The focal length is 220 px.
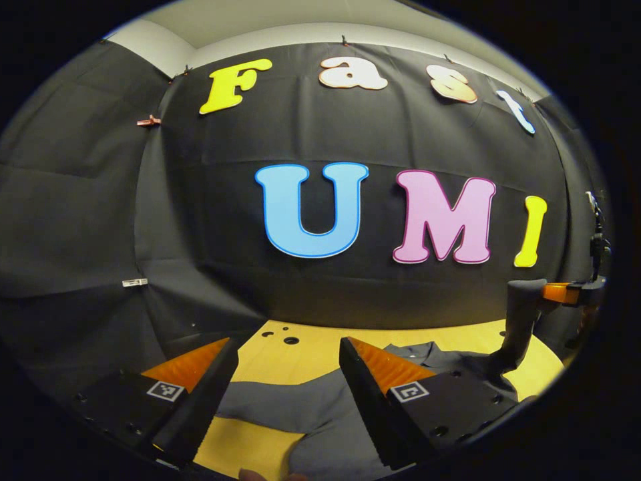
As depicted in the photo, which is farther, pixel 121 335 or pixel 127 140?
pixel 127 140

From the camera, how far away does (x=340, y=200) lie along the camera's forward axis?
0.616 meters

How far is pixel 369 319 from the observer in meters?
0.717

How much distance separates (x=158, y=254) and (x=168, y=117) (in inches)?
26.35

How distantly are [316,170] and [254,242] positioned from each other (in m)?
0.323

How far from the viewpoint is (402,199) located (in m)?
0.604

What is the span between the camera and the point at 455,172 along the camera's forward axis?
1.821 feet

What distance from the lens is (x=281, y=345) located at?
0.603m

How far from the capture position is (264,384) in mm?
405

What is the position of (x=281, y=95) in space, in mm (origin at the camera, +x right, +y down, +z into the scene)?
(-110, -572, 570)

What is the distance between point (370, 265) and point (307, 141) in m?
0.475

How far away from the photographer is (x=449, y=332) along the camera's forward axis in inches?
26.07

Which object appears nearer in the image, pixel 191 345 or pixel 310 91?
pixel 310 91

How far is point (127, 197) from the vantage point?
514mm

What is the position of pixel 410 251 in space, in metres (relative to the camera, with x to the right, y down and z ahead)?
(0.281, 0.037, 0.624)

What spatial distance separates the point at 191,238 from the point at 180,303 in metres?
0.285

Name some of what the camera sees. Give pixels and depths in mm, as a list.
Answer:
- bench (317, 347): 608 mm

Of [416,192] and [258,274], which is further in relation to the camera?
[258,274]
